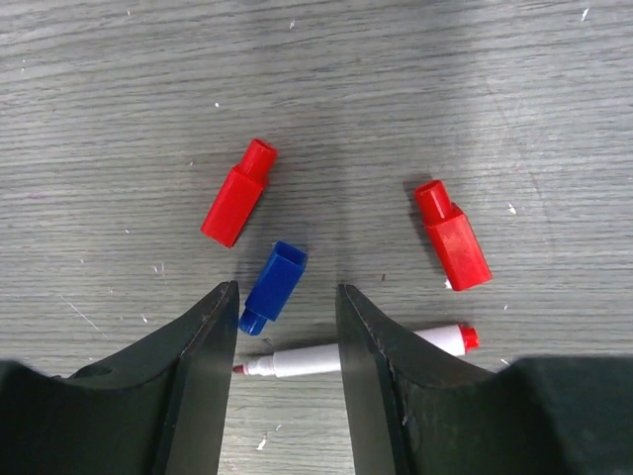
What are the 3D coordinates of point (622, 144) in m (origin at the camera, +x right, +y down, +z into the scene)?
(0.089, -0.027, 0.129)

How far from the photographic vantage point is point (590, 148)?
0.130 meters

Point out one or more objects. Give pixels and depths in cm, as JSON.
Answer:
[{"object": "table", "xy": [78, 119], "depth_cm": 13.8}, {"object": "uncapped white pen", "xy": [315, 363], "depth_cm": 15.3}, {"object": "blue cap", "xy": [273, 286], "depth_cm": 14.1}]

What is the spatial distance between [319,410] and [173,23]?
0.146 m

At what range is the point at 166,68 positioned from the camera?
0.132 m

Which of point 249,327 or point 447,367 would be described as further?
point 249,327

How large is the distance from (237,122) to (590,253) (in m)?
0.120

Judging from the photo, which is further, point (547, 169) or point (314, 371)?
point (314, 371)

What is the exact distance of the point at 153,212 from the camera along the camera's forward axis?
0.147m

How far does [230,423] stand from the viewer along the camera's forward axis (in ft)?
0.570

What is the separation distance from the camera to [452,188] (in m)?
0.137

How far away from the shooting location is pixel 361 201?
14.0 cm

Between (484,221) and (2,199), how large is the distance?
0.555ft

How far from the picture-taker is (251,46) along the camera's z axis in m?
0.128

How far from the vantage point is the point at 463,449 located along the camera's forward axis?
47 mm

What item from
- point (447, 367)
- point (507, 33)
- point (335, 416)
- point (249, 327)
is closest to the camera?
point (447, 367)

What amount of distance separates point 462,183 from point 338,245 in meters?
0.044

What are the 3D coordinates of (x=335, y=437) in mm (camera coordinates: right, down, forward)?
(8, 81, 172)
